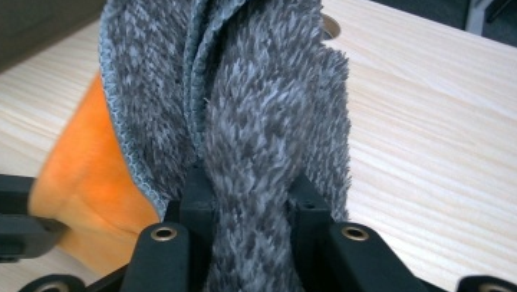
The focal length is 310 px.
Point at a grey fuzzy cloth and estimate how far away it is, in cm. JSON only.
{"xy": [224, 76], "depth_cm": 8.6}
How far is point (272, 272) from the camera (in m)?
0.071
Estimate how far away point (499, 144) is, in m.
0.269
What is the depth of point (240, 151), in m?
0.080
